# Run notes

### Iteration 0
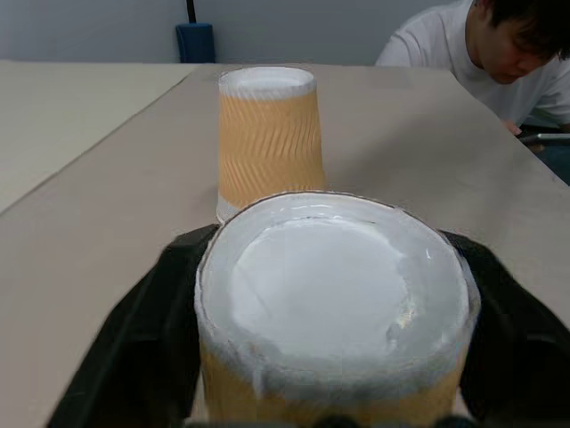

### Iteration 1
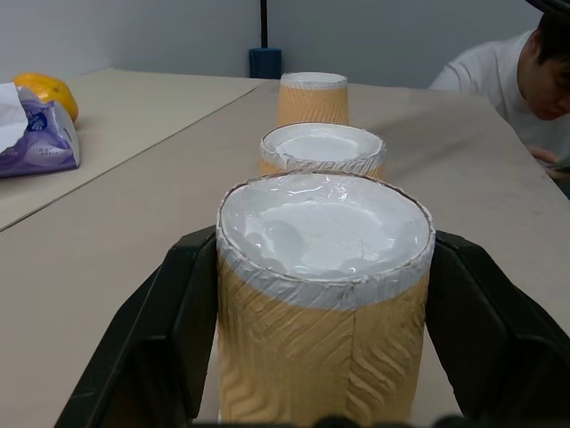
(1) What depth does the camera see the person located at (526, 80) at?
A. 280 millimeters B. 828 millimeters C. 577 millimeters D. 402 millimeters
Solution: B.
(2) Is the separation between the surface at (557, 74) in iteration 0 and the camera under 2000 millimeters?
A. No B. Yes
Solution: B.
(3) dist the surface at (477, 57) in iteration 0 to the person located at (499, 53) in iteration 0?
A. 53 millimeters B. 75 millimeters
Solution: B.
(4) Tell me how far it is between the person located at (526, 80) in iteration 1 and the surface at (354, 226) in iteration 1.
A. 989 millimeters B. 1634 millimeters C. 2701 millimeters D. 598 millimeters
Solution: A.
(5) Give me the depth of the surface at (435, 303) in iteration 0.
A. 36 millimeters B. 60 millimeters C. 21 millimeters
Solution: B.
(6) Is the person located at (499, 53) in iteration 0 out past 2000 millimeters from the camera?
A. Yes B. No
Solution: B.
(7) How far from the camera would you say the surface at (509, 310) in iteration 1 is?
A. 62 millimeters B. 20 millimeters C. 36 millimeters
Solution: A.
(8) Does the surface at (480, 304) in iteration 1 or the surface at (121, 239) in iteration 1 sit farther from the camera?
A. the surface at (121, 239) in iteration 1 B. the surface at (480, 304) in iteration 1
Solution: A.
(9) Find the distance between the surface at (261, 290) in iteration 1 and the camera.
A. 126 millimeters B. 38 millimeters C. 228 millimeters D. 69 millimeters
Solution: D.
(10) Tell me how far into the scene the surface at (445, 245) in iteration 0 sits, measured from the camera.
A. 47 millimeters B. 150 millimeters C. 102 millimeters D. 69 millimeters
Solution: D.
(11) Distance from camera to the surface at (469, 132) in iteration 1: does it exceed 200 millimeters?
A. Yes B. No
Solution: A.
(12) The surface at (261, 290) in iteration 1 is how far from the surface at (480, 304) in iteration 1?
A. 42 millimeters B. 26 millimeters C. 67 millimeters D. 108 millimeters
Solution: A.
